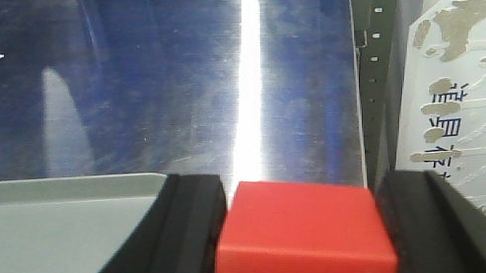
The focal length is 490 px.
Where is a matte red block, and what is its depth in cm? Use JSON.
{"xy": [306, 243], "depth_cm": 8.9}
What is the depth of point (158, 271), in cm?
7.9
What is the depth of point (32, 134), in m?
0.415
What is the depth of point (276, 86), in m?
0.443
